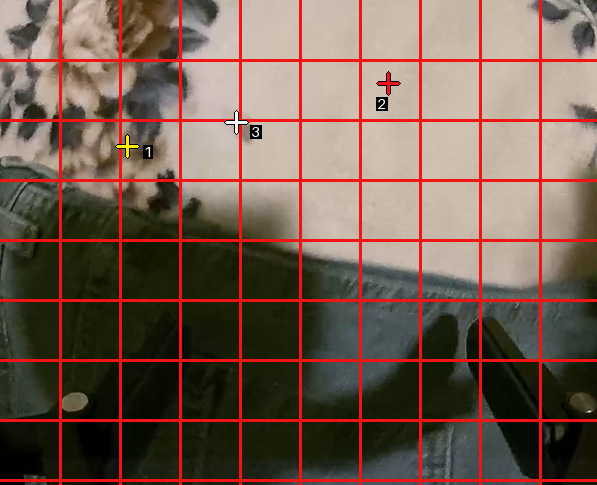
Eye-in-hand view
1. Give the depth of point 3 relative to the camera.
16.7 centimeters
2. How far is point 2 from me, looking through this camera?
15.9 centimeters
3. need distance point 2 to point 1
12.6 centimeters
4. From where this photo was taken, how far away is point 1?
17.4 centimeters
